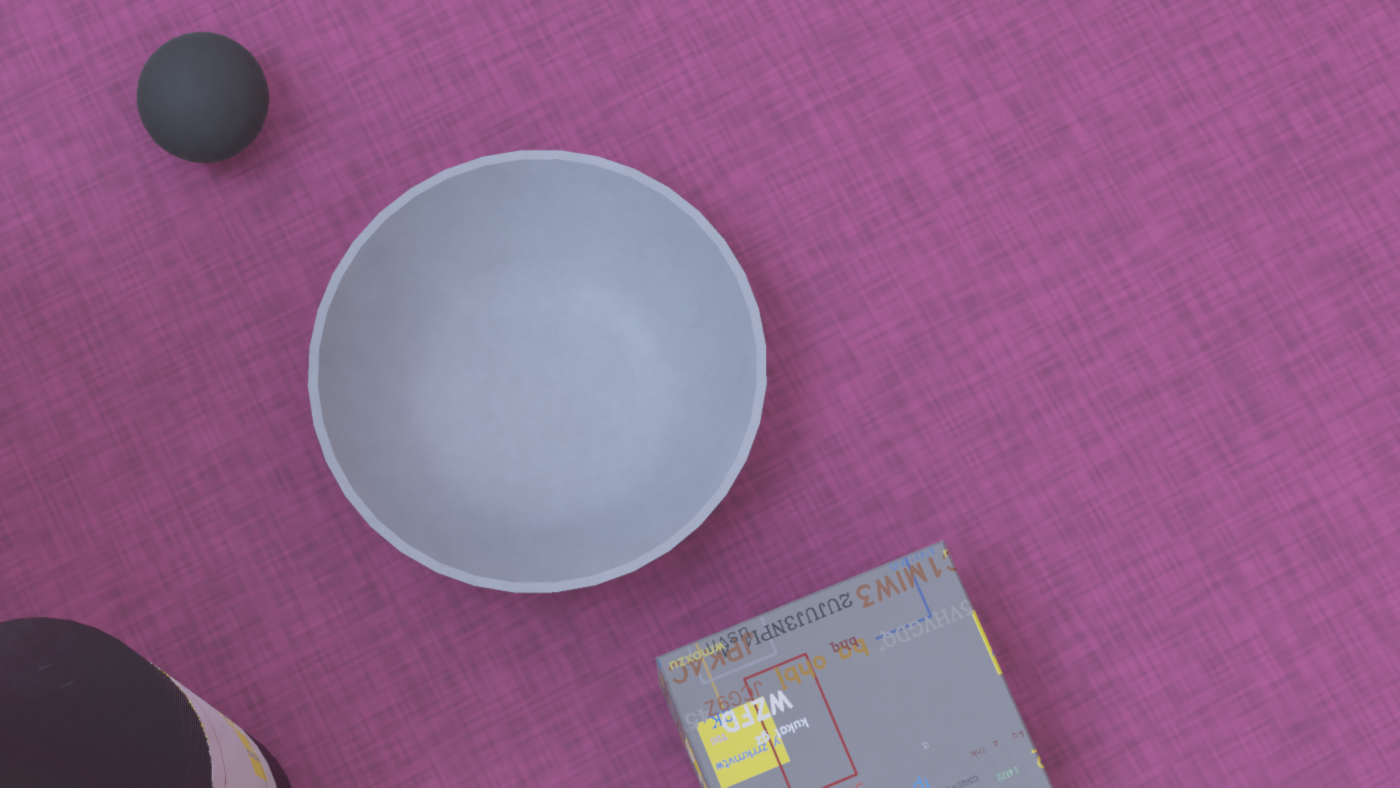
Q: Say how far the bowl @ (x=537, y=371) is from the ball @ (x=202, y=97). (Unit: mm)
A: 138 mm
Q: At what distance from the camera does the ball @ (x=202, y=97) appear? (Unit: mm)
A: 834 mm
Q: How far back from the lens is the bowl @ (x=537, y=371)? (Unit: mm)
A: 849 mm
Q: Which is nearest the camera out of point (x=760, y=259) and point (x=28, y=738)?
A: Point (x=28, y=738)
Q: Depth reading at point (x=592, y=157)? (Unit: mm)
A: 827 mm
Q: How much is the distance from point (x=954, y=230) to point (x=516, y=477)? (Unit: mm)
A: 167 mm
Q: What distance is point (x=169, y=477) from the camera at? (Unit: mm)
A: 845 mm
